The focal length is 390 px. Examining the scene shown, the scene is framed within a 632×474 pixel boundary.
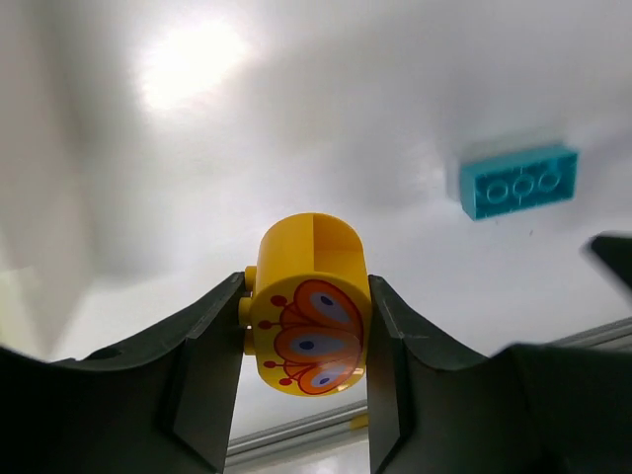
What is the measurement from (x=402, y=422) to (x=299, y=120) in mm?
197

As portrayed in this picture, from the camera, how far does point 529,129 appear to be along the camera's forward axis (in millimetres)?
248

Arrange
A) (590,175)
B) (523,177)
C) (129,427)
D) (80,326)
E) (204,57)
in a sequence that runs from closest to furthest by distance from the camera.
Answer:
(129,427) → (204,57) → (523,177) → (590,175) → (80,326)

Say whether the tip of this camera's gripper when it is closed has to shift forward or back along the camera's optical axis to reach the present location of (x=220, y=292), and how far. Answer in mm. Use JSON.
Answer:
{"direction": "back", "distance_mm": 27}

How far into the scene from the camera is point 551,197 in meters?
0.25

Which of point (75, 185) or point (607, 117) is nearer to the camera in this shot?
point (75, 185)

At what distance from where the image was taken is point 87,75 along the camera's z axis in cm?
21.2

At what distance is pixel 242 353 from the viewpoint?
0.14 metres

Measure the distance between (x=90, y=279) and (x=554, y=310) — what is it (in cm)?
36.2

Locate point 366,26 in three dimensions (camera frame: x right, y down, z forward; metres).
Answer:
(0.028, -0.119, 0.213)

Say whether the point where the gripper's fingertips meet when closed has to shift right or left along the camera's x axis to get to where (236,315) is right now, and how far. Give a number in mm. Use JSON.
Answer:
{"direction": "left", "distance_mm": 20}

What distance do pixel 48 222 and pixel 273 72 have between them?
0.14 m

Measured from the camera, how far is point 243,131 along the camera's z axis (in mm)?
234

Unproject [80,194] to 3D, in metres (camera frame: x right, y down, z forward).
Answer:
(-0.144, -0.028, 0.234)

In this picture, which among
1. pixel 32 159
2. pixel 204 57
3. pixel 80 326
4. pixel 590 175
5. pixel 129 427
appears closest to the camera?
pixel 129 427

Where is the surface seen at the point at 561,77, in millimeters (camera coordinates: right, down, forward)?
(150, -100, 234)

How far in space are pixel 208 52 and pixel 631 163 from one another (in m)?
0.29

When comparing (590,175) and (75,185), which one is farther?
(590,175)

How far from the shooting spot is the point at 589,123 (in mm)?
249

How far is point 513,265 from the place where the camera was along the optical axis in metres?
0.30

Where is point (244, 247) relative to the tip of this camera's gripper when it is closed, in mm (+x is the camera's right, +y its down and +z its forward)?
(-44, -12, 121)

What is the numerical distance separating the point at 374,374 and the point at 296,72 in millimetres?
179

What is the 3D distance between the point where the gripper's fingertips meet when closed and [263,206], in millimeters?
119

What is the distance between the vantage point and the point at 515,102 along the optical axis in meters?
0.24

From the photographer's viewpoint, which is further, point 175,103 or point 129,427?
point 175,103

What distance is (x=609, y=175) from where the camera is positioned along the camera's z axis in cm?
26.7

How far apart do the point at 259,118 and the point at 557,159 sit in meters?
0.19
